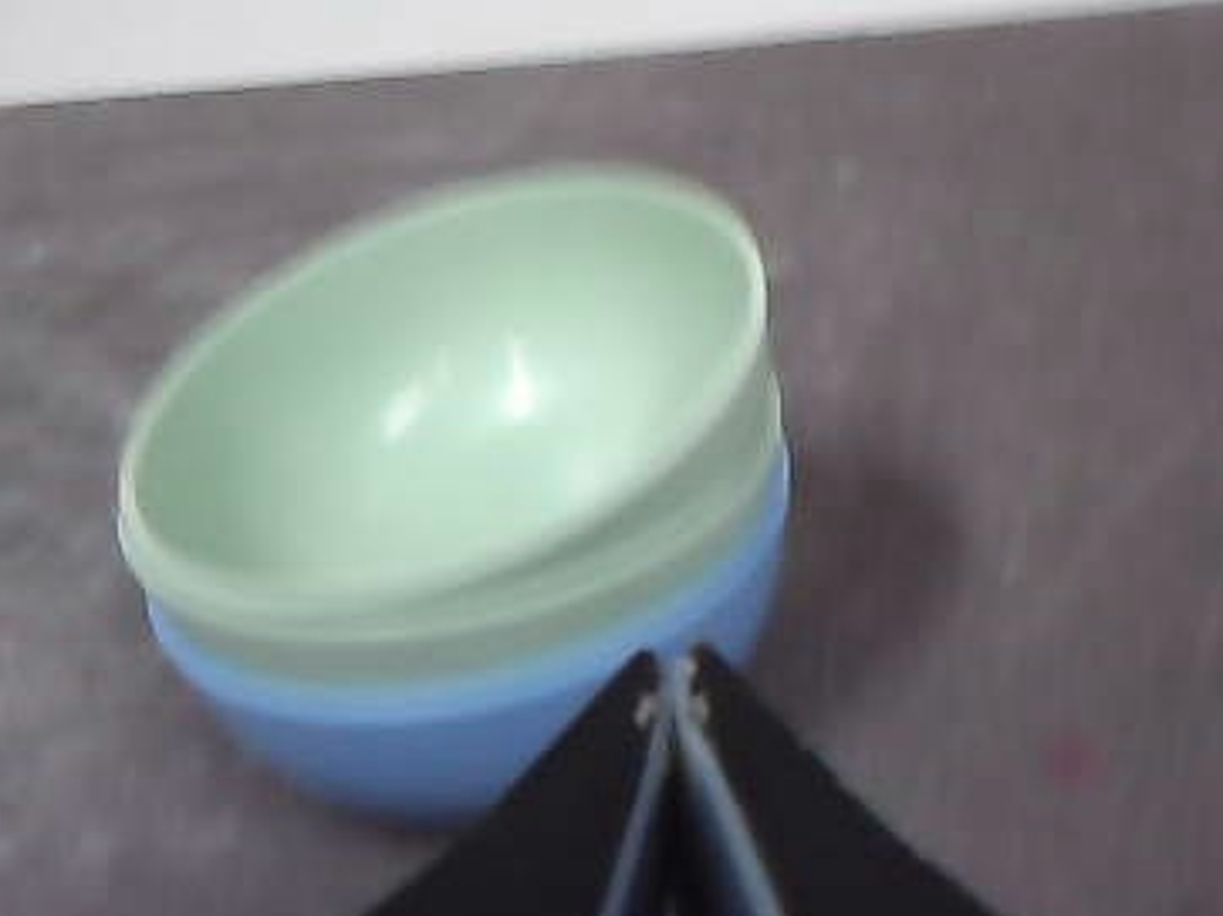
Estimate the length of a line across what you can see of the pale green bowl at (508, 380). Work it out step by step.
Actual size ≈ 13.2 cm
Opposite edges: (124, 466), (766, 338)
Apparent size = √((766 - 124)² + (466 - 338)²) = 655 px
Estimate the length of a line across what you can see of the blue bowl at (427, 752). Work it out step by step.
Actual size ≈ 10.6 cm
Opposite edges: (227, 728), (768, 605)
Apparent size = √((768 - 227)² + (728 - 605)²) = 555 px
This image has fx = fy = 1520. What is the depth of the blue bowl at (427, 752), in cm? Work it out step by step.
Distance = focal length · actual size / apparent size = 1520 · 10.6 / 555 = 29.0 cm
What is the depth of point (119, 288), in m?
0.604
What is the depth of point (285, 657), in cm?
26.7
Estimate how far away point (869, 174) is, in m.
0.586
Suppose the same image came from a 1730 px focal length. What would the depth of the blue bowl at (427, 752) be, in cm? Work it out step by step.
Distance = focal length · actual size / apparent size = 1730 · 10.6 / 555 = 33.0 cm
